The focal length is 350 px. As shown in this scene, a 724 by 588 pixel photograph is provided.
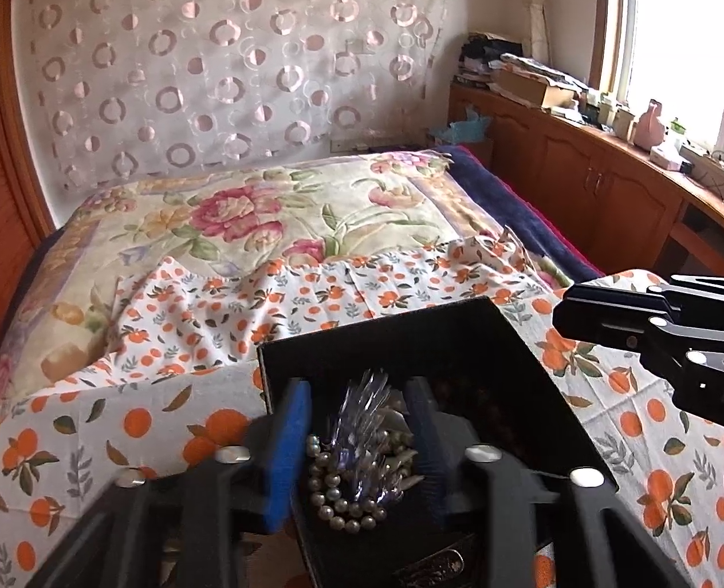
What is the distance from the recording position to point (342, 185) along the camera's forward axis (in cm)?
104.0

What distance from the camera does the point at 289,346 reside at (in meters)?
0.161

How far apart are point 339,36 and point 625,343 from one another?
194.7 centimetres

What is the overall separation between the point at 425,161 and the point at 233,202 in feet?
2.293

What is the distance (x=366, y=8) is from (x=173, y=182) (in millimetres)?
1341

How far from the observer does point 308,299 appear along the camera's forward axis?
664 mm

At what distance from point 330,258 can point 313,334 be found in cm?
60.6

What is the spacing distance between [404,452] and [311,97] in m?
1.913

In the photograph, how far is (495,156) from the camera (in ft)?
5.504

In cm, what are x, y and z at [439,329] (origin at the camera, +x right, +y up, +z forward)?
(4.1, -1.9, 18.5)

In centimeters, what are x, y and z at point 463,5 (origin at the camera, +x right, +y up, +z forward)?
(60.1, 170.4, 149.2)

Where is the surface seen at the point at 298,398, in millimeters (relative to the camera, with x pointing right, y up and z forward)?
(-20, -33, 107)

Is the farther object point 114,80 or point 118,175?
point 118,175

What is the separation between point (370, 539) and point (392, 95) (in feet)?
6.745

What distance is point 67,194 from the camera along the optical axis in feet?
4.681

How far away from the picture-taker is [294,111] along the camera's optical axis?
1.696m

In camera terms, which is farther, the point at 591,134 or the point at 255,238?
the point at 591,134

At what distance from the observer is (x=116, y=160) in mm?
1469

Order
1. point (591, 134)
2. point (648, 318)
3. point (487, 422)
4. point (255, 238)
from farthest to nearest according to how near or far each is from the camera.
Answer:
point (591, 134) > point (255, 238) > point (487, 422) > point (648, 318)

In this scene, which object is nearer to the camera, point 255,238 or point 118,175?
point 255,238

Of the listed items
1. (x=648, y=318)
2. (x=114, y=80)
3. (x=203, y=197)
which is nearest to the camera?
(x=648, y=318)

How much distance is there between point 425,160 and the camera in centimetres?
123.1

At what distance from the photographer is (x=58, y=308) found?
20.59 inches
